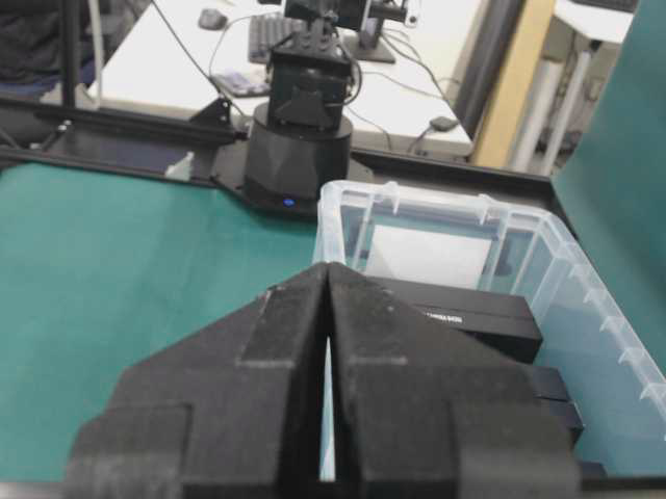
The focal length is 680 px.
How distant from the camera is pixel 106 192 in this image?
732 mm

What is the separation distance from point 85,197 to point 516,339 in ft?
1.572

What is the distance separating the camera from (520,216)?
50.3cm

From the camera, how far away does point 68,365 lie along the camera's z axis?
0.525 metres

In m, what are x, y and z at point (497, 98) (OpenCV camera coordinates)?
(0.528, -0.505, 2.115)

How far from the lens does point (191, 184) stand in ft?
2.520

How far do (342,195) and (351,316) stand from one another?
385 millimetres

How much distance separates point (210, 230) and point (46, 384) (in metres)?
0.248

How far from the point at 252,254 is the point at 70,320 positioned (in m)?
0.189

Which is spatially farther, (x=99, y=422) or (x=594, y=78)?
(x=594, y=78)

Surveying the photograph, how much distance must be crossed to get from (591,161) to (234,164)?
43.6 cm

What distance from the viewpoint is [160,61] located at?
1.197 m

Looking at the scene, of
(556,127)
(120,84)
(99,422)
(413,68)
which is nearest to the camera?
(99,422)

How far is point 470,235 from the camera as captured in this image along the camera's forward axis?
20.18 inches

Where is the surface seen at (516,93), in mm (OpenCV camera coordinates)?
(585, -520, 2108)

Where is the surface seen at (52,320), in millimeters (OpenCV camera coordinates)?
(-227, 50, 556)

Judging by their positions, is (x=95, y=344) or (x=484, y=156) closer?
(x=95, y=344)

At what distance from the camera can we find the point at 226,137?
0.866 m

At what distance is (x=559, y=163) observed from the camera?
2.690 m

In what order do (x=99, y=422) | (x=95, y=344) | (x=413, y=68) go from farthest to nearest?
1. (x=413, y=68)
2. (x=95, y=344)
3. (x=99, y=422)

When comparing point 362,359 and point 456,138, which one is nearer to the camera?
point 362,359

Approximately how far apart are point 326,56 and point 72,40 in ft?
1.138

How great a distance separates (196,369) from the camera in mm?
95
